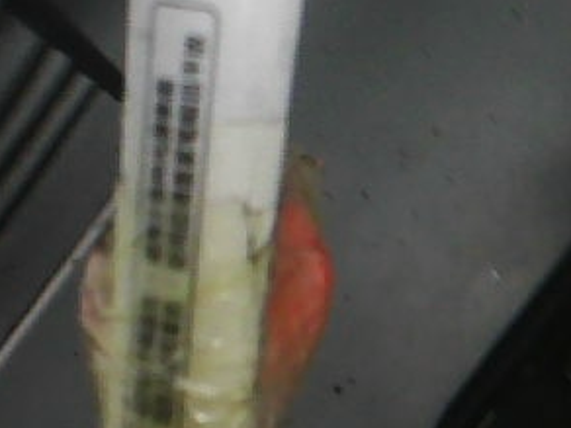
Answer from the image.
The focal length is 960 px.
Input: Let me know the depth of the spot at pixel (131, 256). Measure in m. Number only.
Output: 0.085
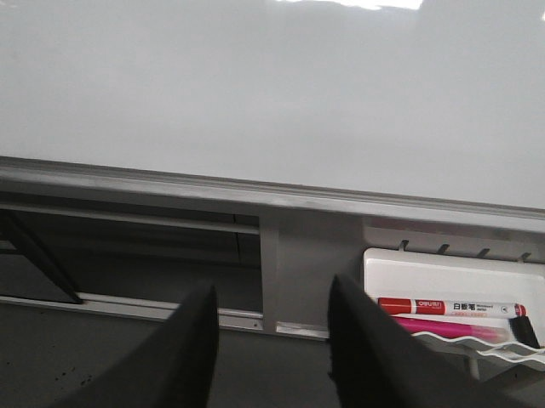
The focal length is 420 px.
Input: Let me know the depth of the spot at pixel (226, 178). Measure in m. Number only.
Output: 0.320
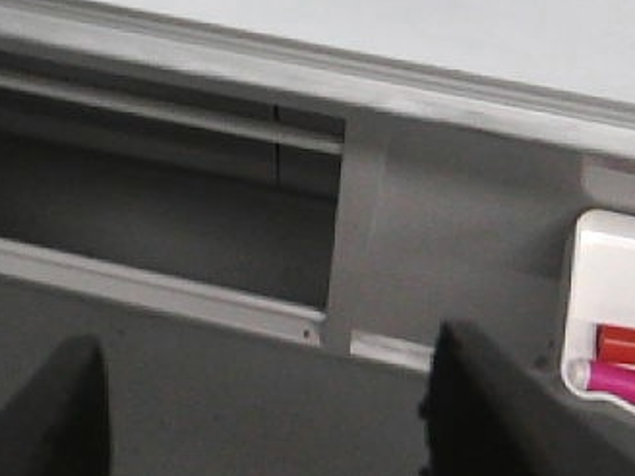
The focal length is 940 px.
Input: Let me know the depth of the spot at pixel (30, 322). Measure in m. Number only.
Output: 1.128
